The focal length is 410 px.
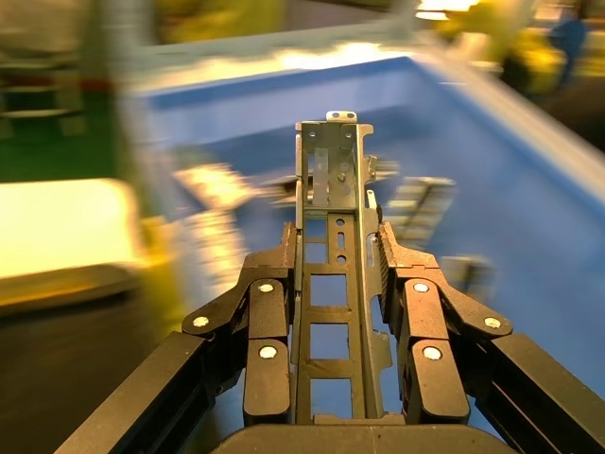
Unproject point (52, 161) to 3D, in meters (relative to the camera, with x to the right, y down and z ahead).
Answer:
(-1.180, -0.310, 1.975)

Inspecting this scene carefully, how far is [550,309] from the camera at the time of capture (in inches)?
13.14

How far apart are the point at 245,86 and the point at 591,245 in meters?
0.372

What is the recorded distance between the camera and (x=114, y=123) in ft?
7.512

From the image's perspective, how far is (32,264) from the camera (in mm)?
616

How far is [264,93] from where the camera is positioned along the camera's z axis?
1.513ft

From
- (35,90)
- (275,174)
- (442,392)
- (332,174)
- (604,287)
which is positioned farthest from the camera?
(35,90)

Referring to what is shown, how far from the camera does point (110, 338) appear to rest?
1.808ft

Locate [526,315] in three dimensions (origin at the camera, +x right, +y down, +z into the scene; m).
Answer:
(0.183, 0.073, 0.330)

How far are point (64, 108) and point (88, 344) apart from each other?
1918 millimetres

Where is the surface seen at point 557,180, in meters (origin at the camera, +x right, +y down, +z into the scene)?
(0.239, -0.044, 0.377)

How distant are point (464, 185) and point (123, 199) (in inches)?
23.62

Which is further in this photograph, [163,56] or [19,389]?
[163,56]

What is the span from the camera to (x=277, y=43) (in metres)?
0.661

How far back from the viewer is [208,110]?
0.448 meters

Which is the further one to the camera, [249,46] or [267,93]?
[249,46]

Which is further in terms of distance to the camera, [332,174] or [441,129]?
[441,129]

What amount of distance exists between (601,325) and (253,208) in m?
0.314

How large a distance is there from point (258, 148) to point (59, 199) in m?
0.453

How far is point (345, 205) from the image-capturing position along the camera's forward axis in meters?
0.155

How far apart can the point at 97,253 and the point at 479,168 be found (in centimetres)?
56.9

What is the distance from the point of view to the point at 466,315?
0.097 meters

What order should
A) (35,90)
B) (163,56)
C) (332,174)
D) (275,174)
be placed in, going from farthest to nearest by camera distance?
1. (35,90)
2. (163,56)
3. (275,174)
4. (332,174)
